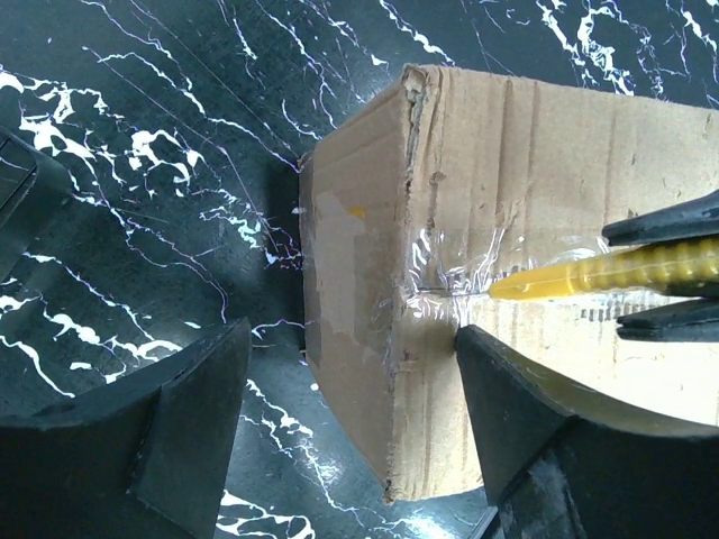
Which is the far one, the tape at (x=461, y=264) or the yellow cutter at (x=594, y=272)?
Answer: tape
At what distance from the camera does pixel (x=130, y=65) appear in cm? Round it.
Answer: 26
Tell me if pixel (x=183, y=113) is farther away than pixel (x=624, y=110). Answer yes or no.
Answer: Yes
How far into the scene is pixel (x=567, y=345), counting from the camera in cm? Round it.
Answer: 16
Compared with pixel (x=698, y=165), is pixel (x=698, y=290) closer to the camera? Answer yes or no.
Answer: Yes
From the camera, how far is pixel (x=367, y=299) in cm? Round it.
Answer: 17
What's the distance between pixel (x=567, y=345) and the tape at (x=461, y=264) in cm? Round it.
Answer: 5
